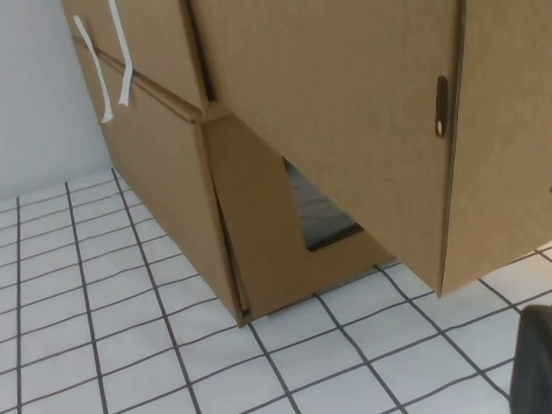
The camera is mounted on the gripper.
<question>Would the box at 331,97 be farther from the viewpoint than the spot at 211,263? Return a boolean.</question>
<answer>False</answer>
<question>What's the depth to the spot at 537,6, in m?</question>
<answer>I'd say 0.193 m.</answer>
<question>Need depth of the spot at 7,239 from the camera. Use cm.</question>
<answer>About 63.5 cm from the camera.</answer>
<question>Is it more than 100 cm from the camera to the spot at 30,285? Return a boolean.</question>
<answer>False</answer>
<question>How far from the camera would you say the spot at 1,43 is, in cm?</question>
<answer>Maybe 65.4 cm.</answer>
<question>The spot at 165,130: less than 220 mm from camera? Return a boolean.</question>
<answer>False</answer>
